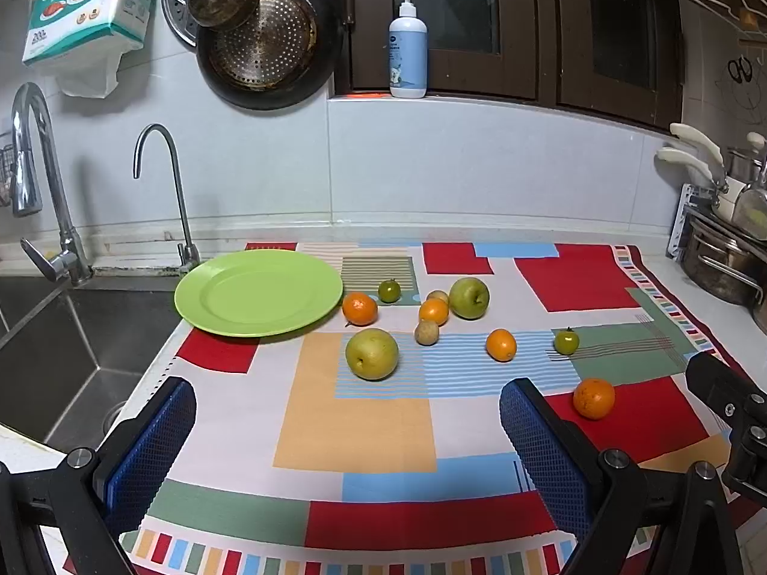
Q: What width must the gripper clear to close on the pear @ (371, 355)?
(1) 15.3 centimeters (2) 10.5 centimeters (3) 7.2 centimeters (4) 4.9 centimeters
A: 4
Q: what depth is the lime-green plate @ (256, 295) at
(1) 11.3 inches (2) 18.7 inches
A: 2
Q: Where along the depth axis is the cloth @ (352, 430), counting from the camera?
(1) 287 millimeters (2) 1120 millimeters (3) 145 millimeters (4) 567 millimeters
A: 1
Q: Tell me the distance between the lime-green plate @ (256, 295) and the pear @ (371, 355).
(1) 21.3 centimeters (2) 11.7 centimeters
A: 1
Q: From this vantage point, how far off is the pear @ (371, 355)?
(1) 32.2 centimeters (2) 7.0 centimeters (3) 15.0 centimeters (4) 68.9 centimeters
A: 1
